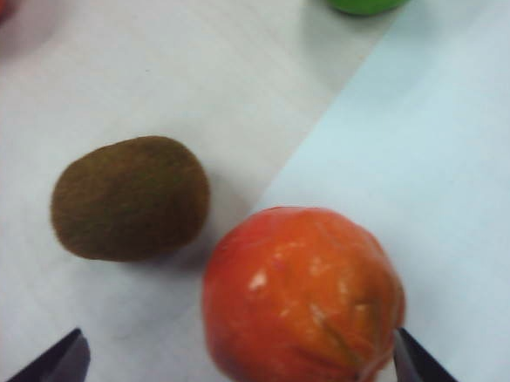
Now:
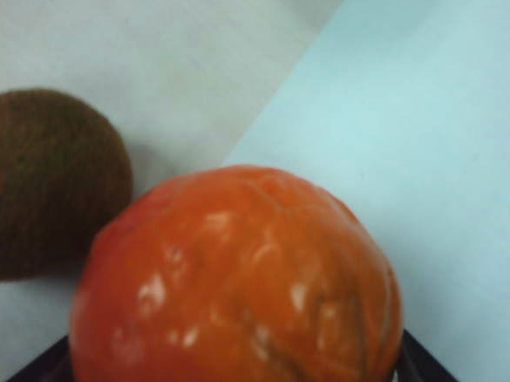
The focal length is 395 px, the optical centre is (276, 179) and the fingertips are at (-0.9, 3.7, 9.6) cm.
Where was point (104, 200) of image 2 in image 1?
[197, 208]
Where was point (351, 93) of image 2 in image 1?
[361, 136]
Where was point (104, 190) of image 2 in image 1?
[197, 202]
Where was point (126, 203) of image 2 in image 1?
[209, 211]
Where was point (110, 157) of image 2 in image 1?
[200, 181]
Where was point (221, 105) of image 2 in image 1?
[268, 145]
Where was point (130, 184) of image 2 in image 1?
[211, 198]
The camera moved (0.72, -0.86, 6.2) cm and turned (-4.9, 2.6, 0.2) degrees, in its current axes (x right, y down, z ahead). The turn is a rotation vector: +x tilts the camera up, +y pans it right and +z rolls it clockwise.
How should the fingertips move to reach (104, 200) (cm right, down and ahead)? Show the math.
In image 1: (197, 208)
Lens distortion: small
Corrected for the turn = (197, 208) rotated by (4.9, -2.6, -0.2) degrees = (178, 175)
Disparity in x = 178 - 104 = 74 px
Pixels from centre = 178 - 276 = -98 px
Depth = (focal length * move right - pixels from centre * move ahead) / disparity = (395 * 0.72 - (-98) * 6.2) / 74 = (284.4 - (-607.6)) / 74 = 892 / 74 = 12.1 cm
Right of the camera = (x - centre x) * depth / focal length = (104 - 276) * 12.1 / 395 = -5.3 cm
Down from the camera = (y - centre y) * depth / focal length = (200 - 179) * 12.1 / 395 = 0.6 cm
From the fingertips = (right, down, depth) - fingertips = (-5.3, 0.6, 12.1) - (-0.9, 3.7, 9.6) = (-4.4, -3.1, 2.5) cm
Between the fingers? no
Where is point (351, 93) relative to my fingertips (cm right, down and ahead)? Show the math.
In image 1: (361, 136)
Lens distortion: small, but the parallax is too slight for a reliable depth
Depth by eye ~ 15.3 cm
Right of the camera = (x - centre x) * depth / focal length = (351 - 276) * 15.3 / 395 = 2.9 cm
Down from the camera = (y - centre y) * depth / focal length = (93 - 179) * 15.3 / 395 = -3.3 cm
From the fingertips = (right, down, depth) - fingertips = (2.9, -3.3, 15.3) - (-0.9, 3.7, 9.6) = (3.8, -7.0, 5.7) cm
Between the fingers? no
